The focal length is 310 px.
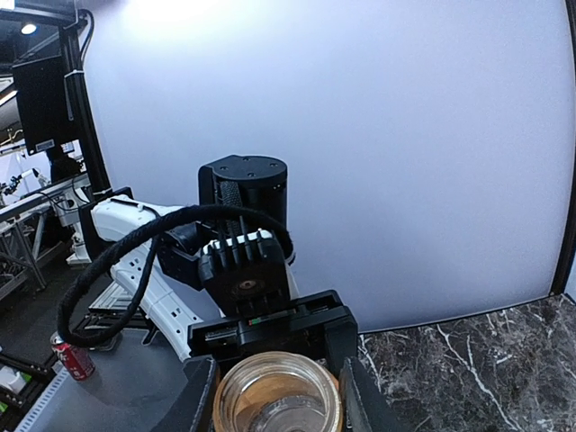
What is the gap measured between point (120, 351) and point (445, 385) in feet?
2.25

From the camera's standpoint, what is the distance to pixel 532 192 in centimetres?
47.9

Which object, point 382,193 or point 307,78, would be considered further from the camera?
point 382,193

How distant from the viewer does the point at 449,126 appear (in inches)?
18.17

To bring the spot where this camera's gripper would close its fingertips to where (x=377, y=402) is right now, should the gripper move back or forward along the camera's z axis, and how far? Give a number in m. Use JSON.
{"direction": "back", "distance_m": 0.029}

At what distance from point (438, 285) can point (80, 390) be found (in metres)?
0.80

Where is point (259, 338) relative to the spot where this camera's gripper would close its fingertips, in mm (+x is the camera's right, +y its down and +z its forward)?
(-12, 17, 72)

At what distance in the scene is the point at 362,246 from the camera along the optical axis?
0.56 meters

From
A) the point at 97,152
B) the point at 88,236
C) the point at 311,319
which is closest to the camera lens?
the point at 311,319

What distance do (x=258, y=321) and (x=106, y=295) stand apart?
89.5 centimetres

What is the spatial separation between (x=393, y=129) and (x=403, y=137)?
0.88 inches

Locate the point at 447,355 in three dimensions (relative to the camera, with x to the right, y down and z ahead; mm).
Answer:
(309, 255, 470)

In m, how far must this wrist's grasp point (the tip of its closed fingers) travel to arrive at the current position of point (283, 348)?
0.08

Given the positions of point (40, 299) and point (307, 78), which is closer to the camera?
point (307, 78)

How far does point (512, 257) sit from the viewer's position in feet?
1.75

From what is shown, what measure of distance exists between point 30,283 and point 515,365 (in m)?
3.76

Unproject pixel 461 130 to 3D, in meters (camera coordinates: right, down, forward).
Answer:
(0.318, -0.150, 0.461)

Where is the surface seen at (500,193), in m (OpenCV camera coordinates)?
(0.428, -0.046, 0.489)

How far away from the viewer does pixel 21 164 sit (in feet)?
7.54

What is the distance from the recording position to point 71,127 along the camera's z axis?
2.051 feet

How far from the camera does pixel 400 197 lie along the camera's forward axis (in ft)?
1.70

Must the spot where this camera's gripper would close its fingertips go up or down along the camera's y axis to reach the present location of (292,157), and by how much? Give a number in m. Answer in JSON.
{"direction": "up", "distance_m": 0.153}

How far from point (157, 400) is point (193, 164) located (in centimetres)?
45.0

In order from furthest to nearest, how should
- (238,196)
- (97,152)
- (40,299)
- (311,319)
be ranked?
(40,299)
(97,152)
(238,196)
(311,319)

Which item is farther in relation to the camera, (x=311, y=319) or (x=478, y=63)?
(x=478, y=63)

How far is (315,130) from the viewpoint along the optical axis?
1.619 ft

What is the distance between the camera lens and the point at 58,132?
0.60m
